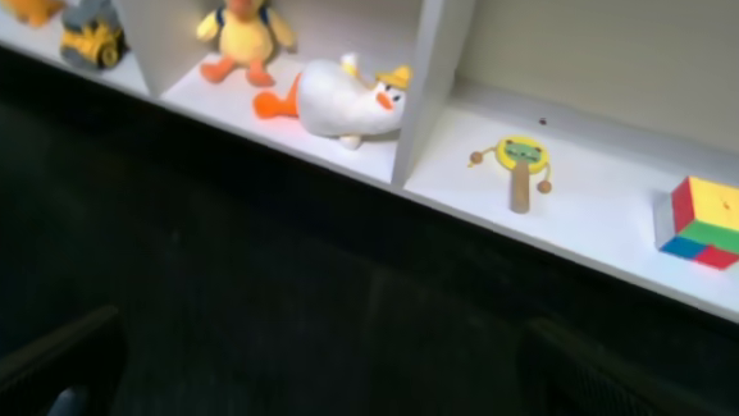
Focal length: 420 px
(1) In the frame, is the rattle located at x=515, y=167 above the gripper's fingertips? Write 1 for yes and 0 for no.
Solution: 1
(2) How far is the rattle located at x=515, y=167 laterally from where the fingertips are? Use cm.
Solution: 18.5 centimetres to the right
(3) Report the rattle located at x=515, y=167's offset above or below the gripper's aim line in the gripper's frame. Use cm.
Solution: 10.7 centimetres down
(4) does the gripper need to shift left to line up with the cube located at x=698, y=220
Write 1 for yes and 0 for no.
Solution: 0
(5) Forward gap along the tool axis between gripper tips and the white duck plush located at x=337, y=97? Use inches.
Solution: approx. 13.0 inches
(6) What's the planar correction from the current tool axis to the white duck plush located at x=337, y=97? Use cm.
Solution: 0.4 centimetres to the right, 4.2 centimetres down
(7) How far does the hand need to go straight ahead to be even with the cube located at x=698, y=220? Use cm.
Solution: approx. 21.6 centimetres
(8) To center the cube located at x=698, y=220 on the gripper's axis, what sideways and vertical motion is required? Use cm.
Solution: 29.6 centimetres to the right, 10.7 centimetres down
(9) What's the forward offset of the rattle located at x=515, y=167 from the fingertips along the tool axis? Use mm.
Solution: approx. 315 millimetres
